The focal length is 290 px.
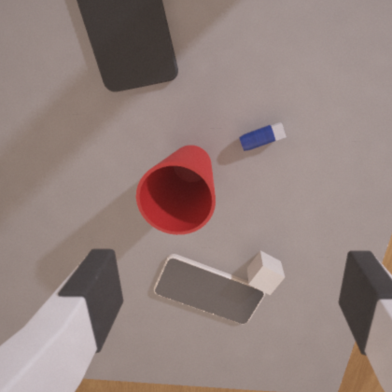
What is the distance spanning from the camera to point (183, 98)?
0.305 metres

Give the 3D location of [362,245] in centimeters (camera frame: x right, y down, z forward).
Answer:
(21.3, 6.4, 34.8)

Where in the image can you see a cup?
[178,192]

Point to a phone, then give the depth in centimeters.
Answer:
[124, 22], 27.6 centimeters

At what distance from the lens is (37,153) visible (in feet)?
1.143

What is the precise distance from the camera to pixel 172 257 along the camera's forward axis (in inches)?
14.80

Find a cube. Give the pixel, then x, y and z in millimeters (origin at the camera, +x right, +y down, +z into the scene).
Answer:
[265, 273], at (84, 92, 342)

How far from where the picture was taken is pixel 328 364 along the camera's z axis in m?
0.434

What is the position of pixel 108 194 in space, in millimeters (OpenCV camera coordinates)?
(-103, -2, 359)

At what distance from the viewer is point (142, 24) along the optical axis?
275 millimetres

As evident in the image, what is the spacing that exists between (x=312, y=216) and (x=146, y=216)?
0.204 meters

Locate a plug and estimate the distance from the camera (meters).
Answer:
[262,136], 0.292 meters

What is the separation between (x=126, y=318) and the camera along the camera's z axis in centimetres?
43.5

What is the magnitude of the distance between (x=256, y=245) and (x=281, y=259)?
0.131 ft

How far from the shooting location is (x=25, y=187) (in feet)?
1.207

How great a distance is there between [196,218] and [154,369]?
333 millimetres

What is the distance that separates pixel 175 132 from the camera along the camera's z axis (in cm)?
32.0
